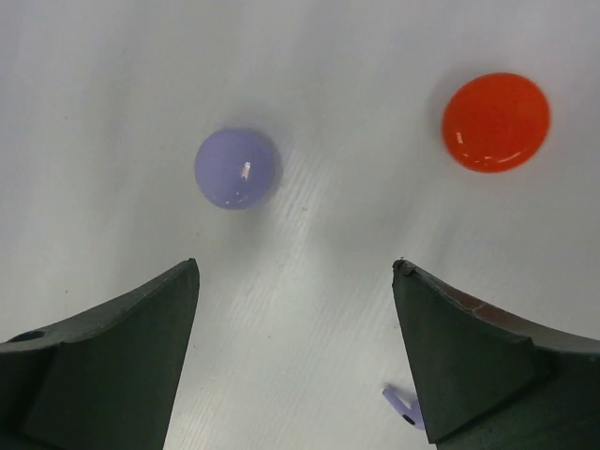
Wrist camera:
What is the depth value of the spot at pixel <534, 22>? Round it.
Approximately 18 cm.
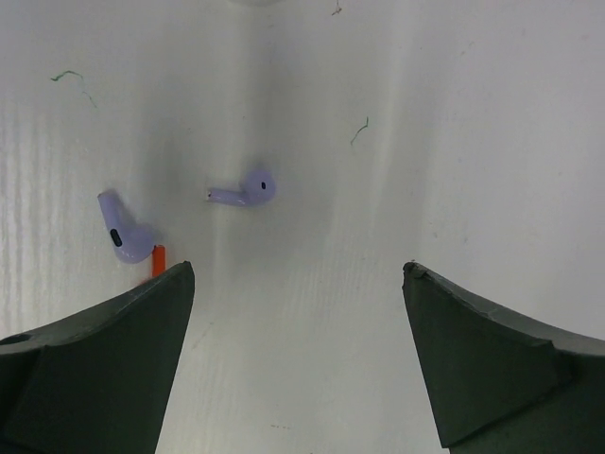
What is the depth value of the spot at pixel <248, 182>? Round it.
Approximately 17 cm.
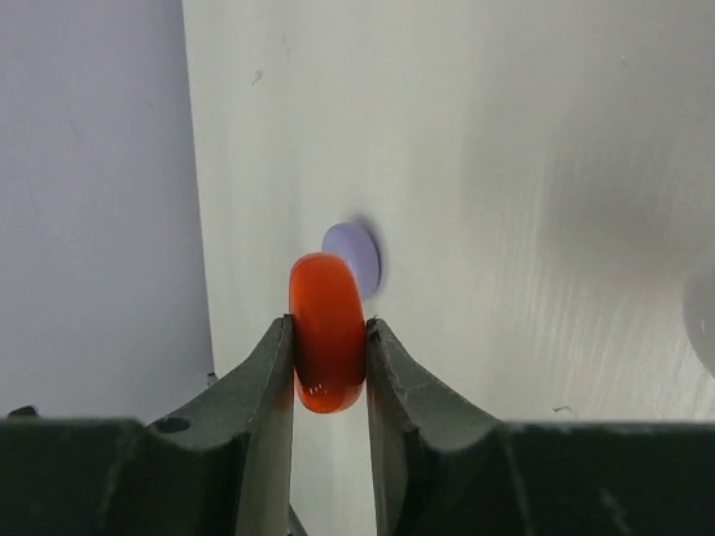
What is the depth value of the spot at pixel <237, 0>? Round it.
Approximately 44 cm.
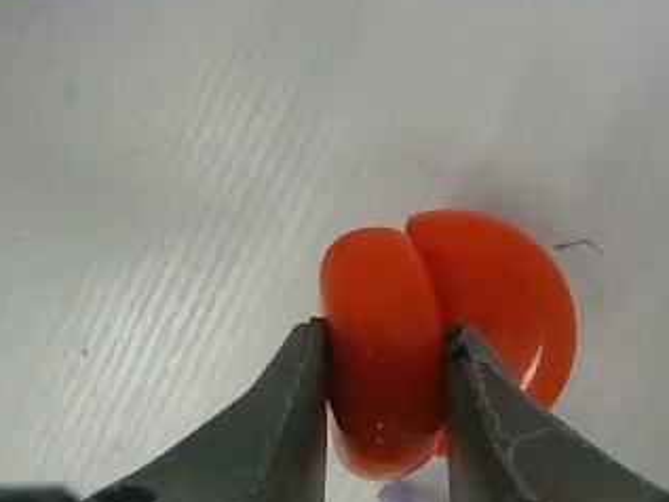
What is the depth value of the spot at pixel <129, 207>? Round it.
Approximately 20 cm.
